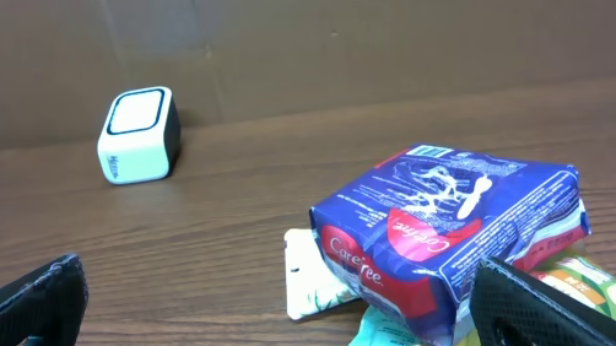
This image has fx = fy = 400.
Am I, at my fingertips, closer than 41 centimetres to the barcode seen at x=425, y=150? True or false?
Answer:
true
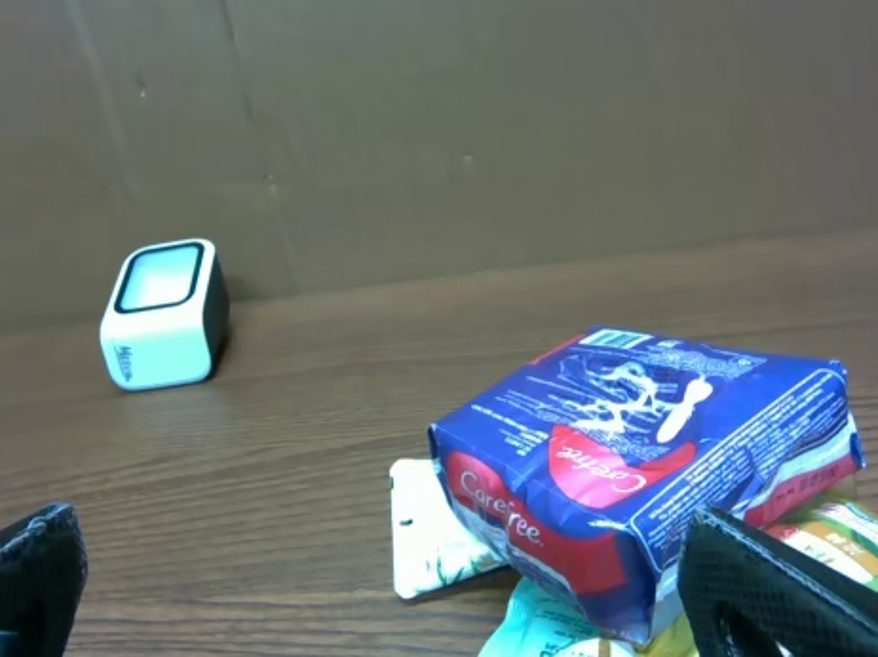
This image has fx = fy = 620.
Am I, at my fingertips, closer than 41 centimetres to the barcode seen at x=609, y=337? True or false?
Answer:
true
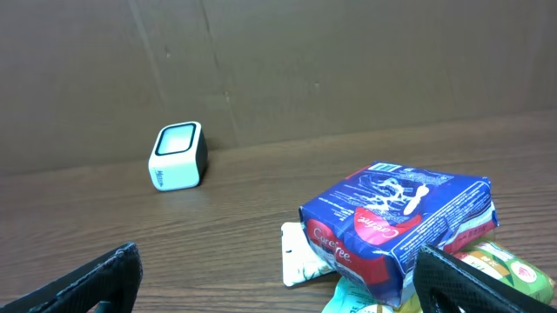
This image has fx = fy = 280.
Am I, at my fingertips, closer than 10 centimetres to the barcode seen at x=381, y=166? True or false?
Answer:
false
